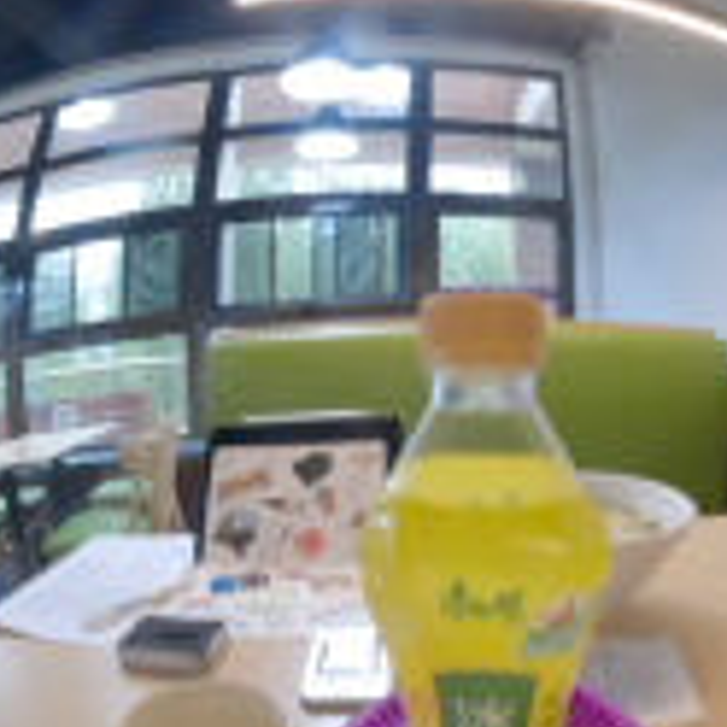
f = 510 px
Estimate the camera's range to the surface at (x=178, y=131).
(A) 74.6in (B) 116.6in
(B) 116.6in
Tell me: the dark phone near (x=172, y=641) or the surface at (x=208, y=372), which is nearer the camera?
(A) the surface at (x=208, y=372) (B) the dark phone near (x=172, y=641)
(B) the dark phone near (x=172, y=641)
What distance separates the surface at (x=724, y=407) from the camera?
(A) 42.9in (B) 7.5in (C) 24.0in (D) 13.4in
(A) 42.9in
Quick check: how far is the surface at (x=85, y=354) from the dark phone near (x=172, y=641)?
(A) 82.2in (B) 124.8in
(B) 124.8in
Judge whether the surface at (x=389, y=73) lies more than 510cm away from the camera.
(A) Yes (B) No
(B) No
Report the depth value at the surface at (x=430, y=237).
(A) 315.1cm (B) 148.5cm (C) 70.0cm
(A) 315.1cm
